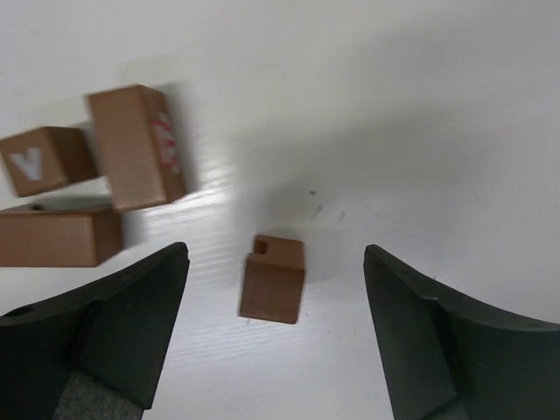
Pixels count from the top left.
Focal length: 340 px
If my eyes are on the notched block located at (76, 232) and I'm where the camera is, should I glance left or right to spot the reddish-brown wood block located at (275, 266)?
right
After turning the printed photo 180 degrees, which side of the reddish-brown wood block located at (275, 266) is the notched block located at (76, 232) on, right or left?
right
